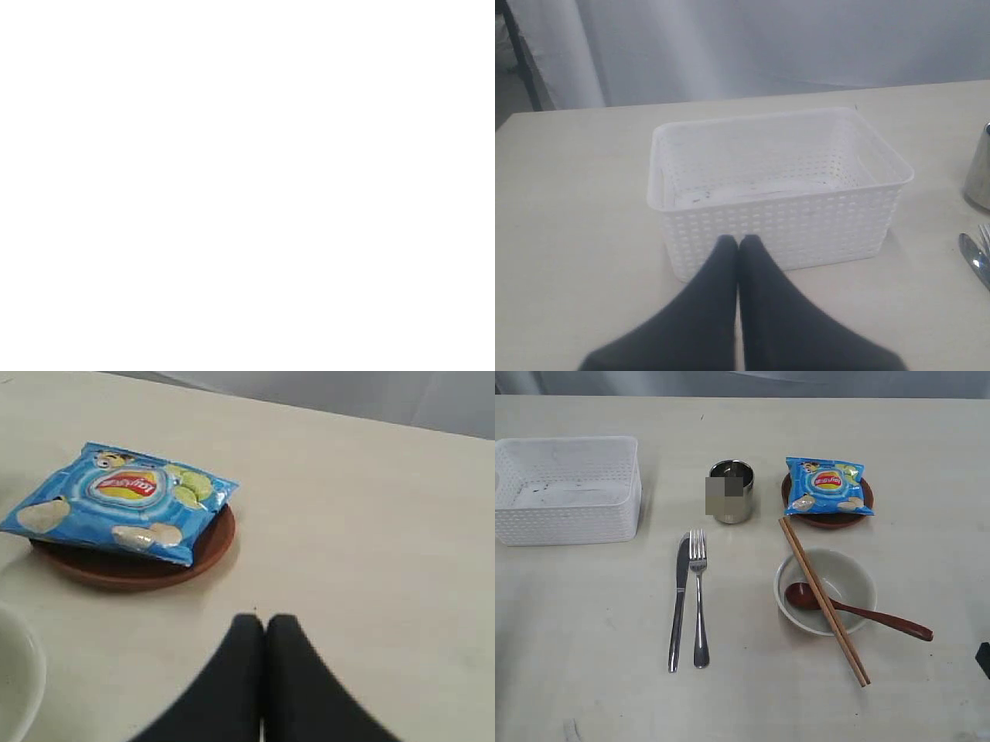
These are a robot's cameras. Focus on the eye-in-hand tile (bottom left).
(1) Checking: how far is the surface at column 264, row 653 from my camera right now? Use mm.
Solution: Its depth is about 99 mm.
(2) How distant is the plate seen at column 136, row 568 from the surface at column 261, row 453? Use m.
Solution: Roughly 0.230 m in a straight line.
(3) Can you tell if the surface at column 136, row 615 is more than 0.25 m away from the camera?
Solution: yes
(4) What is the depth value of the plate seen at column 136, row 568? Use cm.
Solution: Around 39.4 cm.
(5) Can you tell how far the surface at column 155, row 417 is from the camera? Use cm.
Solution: The surface at column 155, row 417 sits about 61.1 cm away.
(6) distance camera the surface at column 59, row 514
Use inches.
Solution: Depth: 15.1 in.
